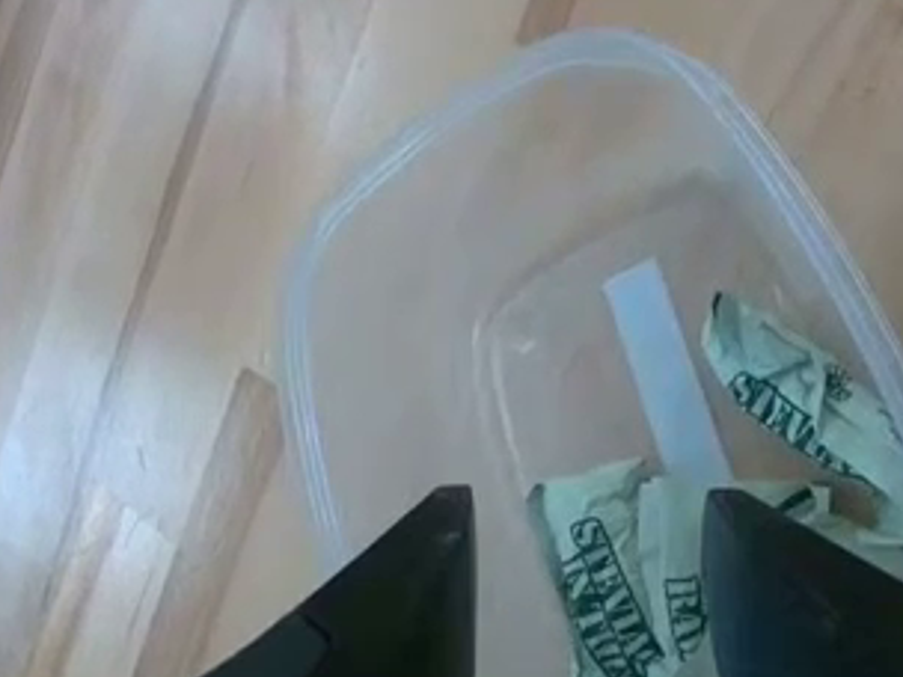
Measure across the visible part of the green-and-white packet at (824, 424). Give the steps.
True span ≈ 1.4 cm
Endpoints: (798, 449), (865, 386)
Apparent span = √((865 − 798)² + (449 − 386)²) = 92 px
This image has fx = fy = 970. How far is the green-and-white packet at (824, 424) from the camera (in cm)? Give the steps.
Distance = focal length × true span / apparent span = 970 × 1.4 / 92 = 14.8 cm
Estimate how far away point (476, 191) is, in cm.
21.0
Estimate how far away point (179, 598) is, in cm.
25.0
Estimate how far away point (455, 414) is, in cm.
20.9
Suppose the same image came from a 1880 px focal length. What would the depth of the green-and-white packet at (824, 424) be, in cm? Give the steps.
Distance = focal length × true span / apparent span = 1880 × 1.4 / 92 = 28.6 cm
